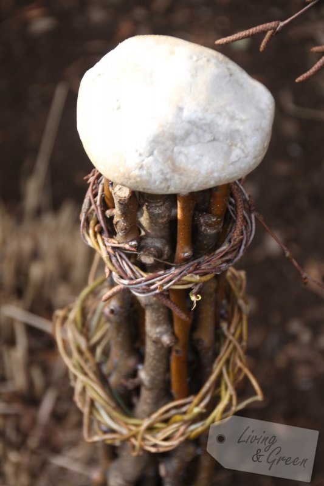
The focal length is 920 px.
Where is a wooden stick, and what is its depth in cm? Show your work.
Pixel: (179, 347)
Opposite edges: (179, 398), (180, 290)
Apparent size = sqrt((180 - 179)**2 + (398 - 290)**2) = 108 px
Actual size ~ 8.3 cm
Distance from the camera = focal length * actual size / apparent size = 920 * 8.3 / 108 = 70.7 cm
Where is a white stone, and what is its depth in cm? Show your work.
Pixel: (172, 115)
Opposite edges: (79, 102), (270, 130)
Apparent size = sqrt((270 - 79)**2 + (130 - 102)**2) = 193 px
Actual size ~ 12.0 cm
Distance from the camera = focal length * actual size / apparent size = 920 * 12.0 / 193 = 57.2 cm
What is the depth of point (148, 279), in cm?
61.7
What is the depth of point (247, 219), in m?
0.641
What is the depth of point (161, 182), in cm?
57.3
